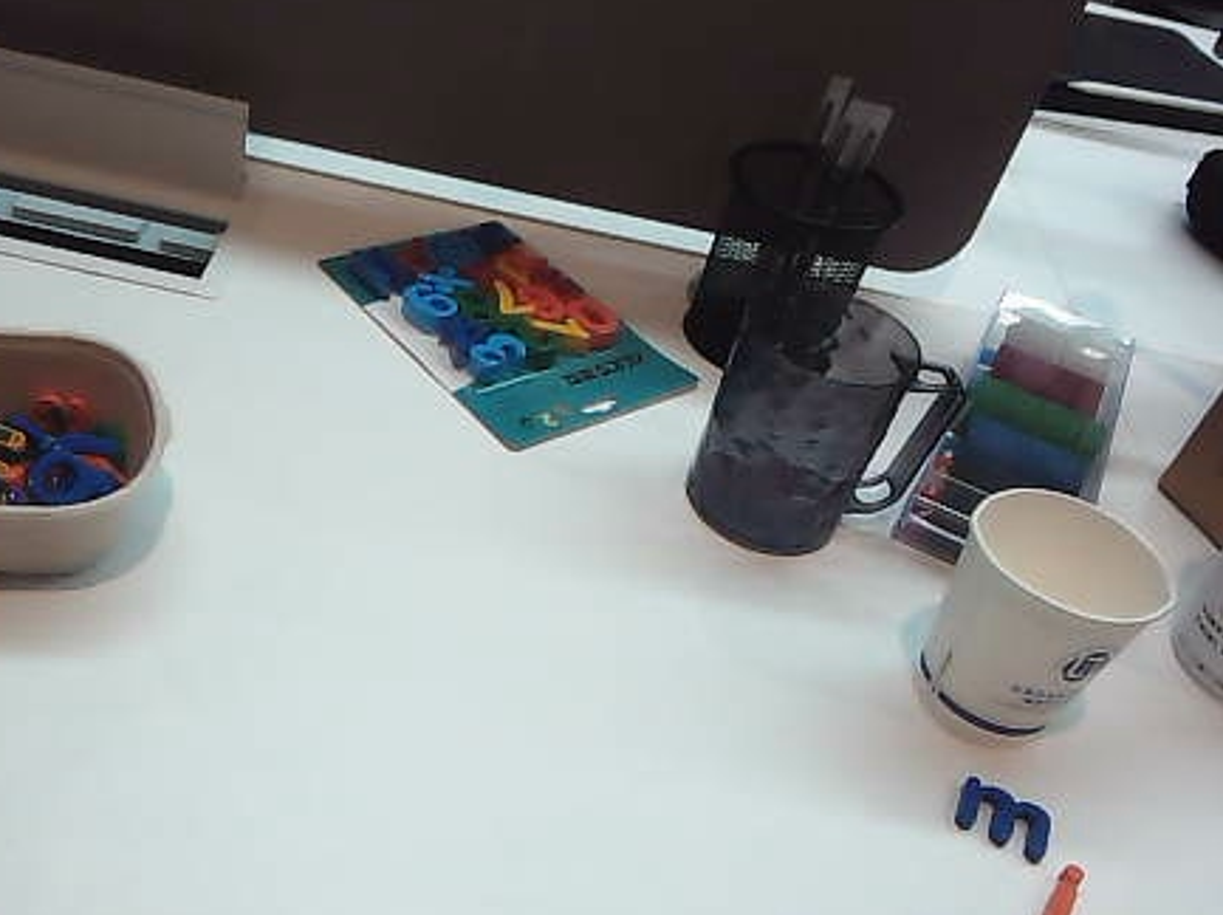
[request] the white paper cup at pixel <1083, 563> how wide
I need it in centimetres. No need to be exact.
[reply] About 7 centimetres across.
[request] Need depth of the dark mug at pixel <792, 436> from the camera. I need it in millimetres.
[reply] Around 546 millimetres.
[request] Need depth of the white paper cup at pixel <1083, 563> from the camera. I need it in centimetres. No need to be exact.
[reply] About 51 centimetres.
